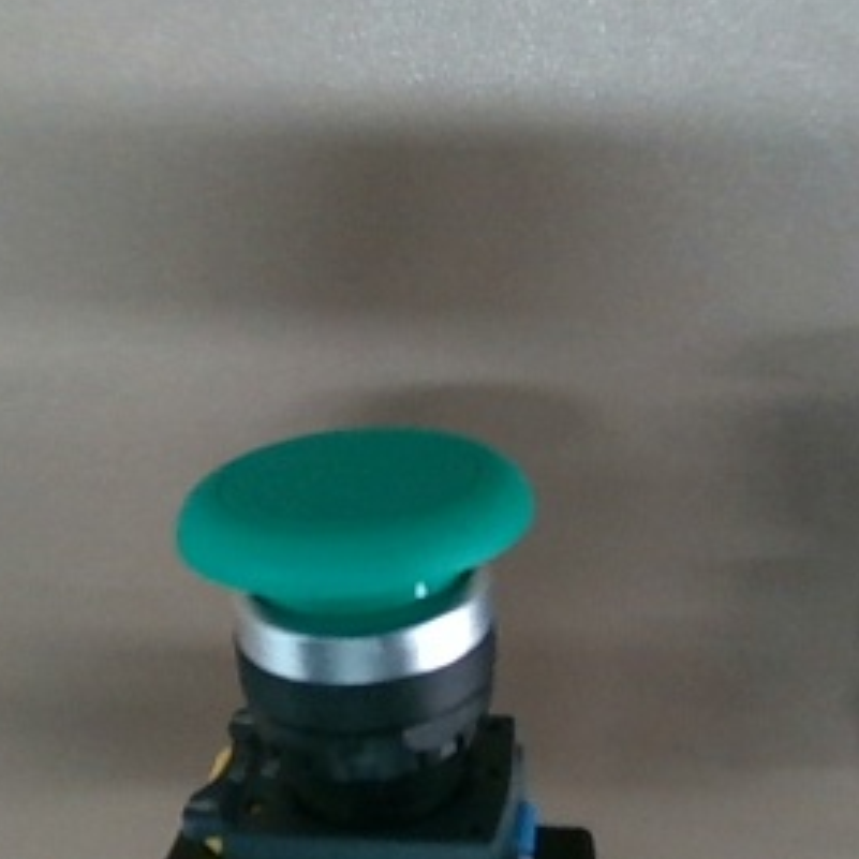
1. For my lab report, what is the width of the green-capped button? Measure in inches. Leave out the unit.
1.5
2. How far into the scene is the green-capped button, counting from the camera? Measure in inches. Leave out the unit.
5.1
